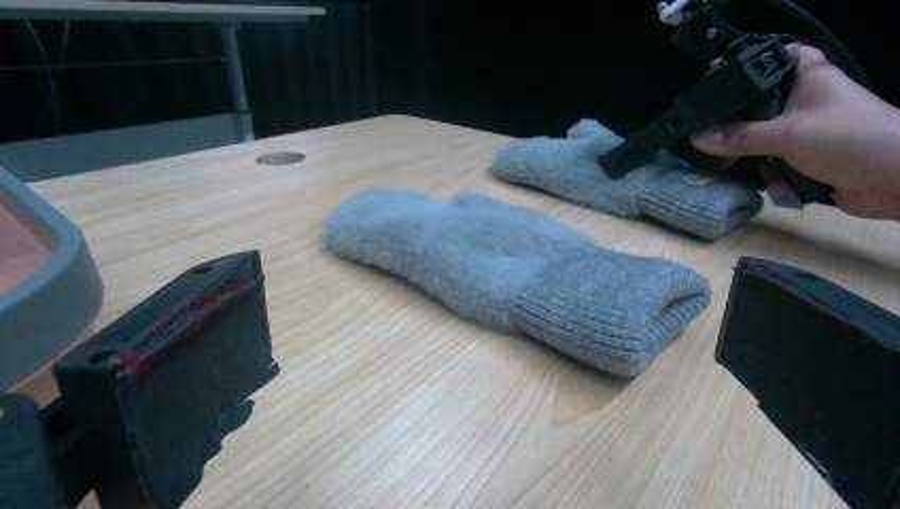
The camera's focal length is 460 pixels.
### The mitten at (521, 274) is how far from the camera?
about 0.229 m

